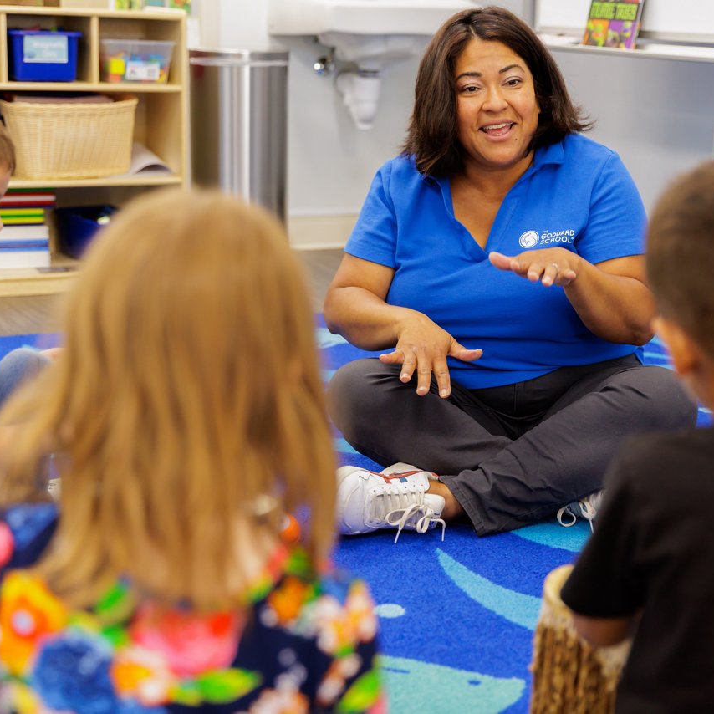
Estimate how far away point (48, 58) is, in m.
2.955
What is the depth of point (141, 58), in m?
3.105
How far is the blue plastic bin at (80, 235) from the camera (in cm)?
324.8
